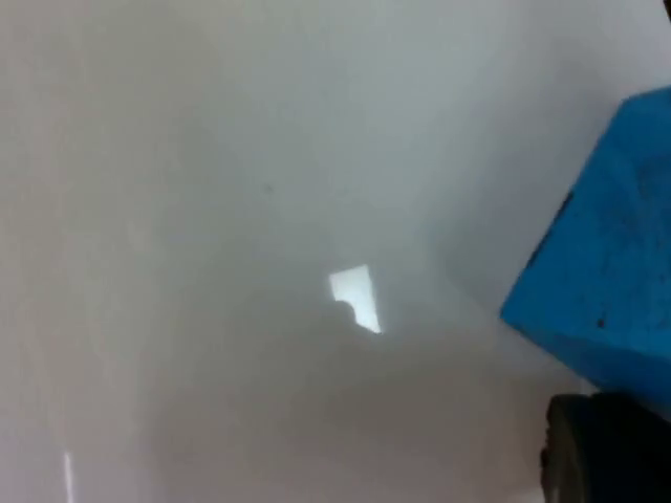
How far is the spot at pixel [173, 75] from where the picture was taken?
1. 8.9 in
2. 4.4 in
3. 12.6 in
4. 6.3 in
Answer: 2
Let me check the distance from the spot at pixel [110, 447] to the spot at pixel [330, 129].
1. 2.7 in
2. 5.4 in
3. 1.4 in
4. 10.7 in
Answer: 1
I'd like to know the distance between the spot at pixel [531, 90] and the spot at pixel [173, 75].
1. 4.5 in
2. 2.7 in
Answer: 2
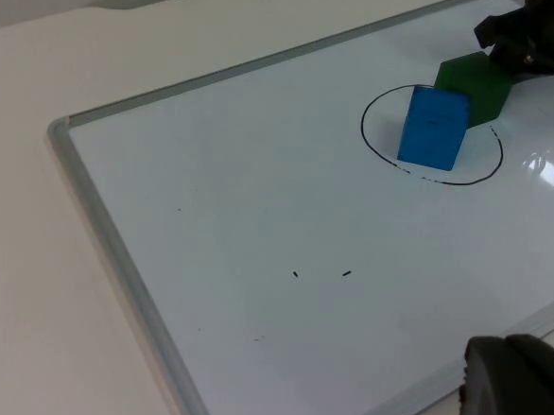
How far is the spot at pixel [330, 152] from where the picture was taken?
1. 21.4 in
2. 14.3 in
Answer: 1
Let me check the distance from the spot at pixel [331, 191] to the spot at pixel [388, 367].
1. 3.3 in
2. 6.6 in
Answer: 2
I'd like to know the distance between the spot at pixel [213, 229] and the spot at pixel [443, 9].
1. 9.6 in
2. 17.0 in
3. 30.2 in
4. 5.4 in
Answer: 2
